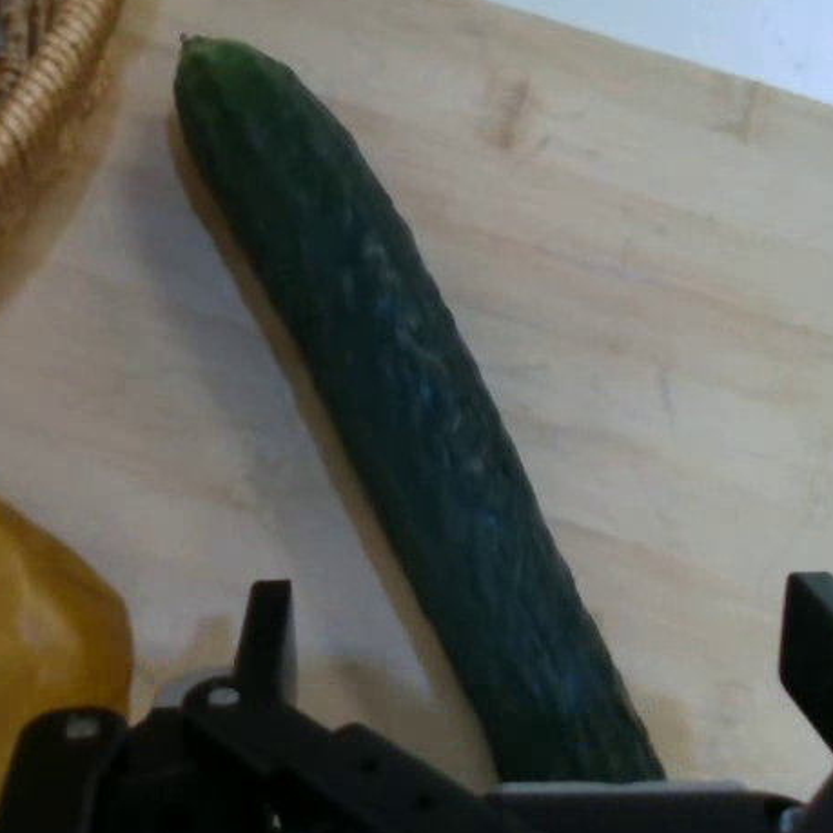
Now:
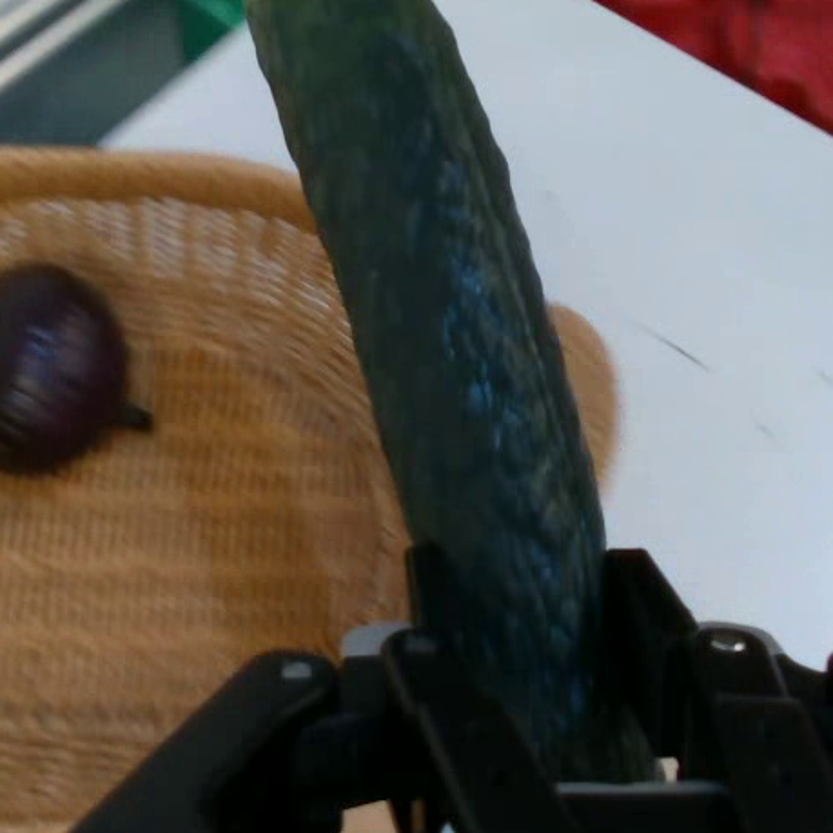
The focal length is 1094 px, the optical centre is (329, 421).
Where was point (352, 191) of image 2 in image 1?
moved
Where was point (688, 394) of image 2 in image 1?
out of view
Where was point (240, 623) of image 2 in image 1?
out of view
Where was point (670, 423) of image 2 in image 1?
out of view
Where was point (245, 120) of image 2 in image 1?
out of view
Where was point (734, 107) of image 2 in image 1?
out of view
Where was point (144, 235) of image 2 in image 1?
out of view
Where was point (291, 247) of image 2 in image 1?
out of view
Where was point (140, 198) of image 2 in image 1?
out of view
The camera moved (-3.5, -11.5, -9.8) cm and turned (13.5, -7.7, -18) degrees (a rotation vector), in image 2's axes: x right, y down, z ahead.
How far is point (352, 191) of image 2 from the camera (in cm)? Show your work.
Match in image 1: it moved, so can't triangulate
Depth ≈ 17.2 cm
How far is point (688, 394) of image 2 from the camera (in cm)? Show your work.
Match in image 1: out of view, so can't triangulate
Depth ≈ 48.7 cm
